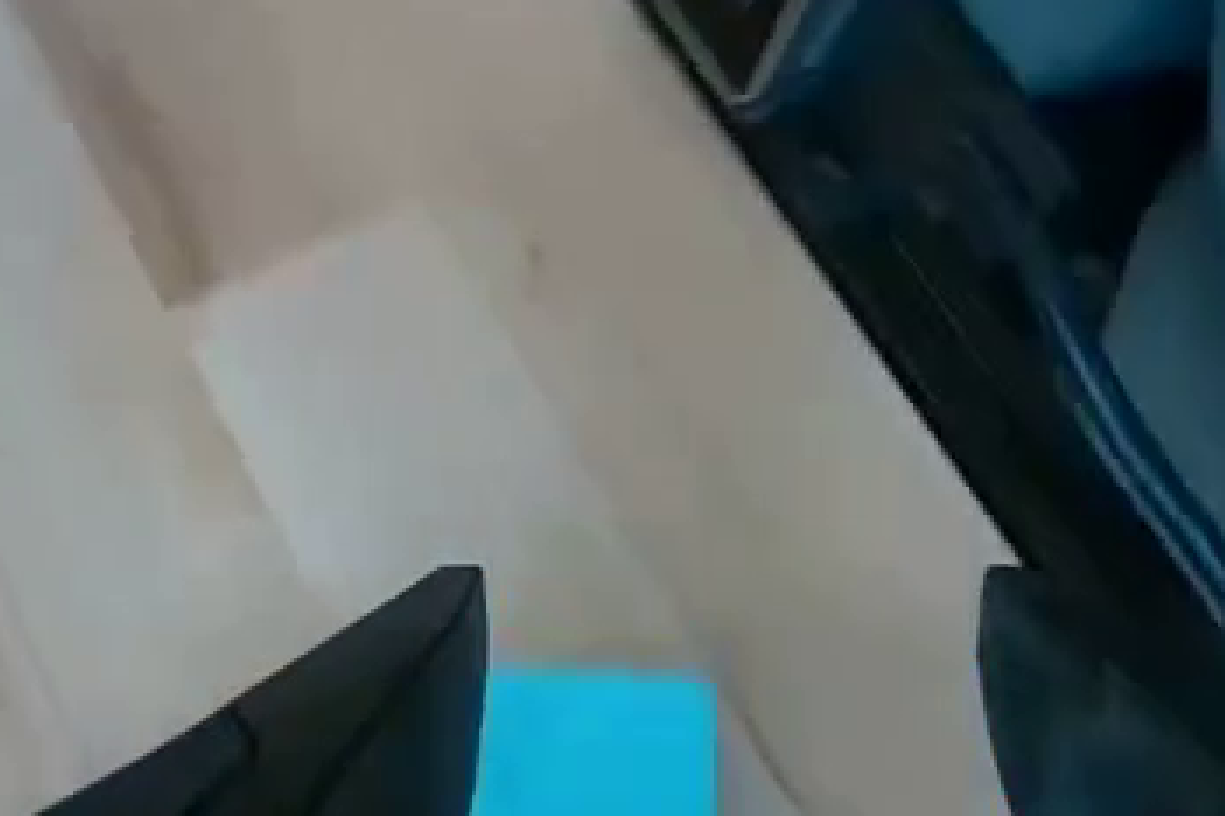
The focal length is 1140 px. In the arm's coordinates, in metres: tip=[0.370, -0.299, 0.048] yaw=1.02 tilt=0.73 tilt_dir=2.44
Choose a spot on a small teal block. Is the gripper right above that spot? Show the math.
Small teal block: pixel (579, 803)
Spot straight below the gripper: (697, 669)
Error right in the image: about -0.014 m
Error up in the image: about -0.016 m
Image right, in the arm's axes = (cos(yaw), sin(yaw)) = (cos(1.02), sin(1.02)) = (0.523, 0.852)
Image up, in the arm's axes = (-sin(yaw), cos(yaw)) = (-0.852, 0.523)
Move = error right * image right + error up * image up = -0.014 * (0.523, 0.852) + (-0.016) * (-0.852, 0.523) = (0.006, -0.020) m
Goal = tip + move = (0.370, -0.299) + (0.006, -0.020) = (0.376, -0.319) m
Distance to move = sqrt(0.006^2 + (-0.020)^2) = 0.021 m
Lined up (within 0.02 m)? 0.021 >= 0.02, so no
